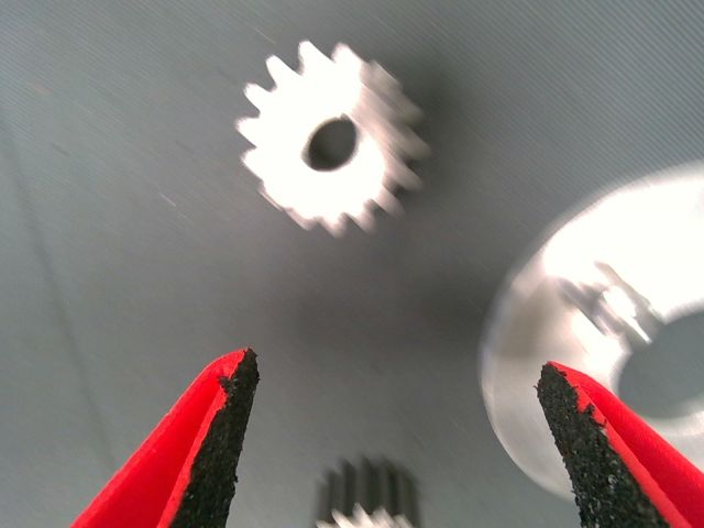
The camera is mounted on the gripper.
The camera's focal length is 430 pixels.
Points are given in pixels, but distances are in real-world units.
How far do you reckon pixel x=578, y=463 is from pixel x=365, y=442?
0.098 meters
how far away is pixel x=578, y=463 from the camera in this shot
0.081 meters
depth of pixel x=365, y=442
0.165 meters
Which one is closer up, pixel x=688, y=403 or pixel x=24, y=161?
pixel x=24, y=161
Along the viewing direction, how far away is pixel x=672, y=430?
0.157 meters
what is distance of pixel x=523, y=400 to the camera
0.148 meters
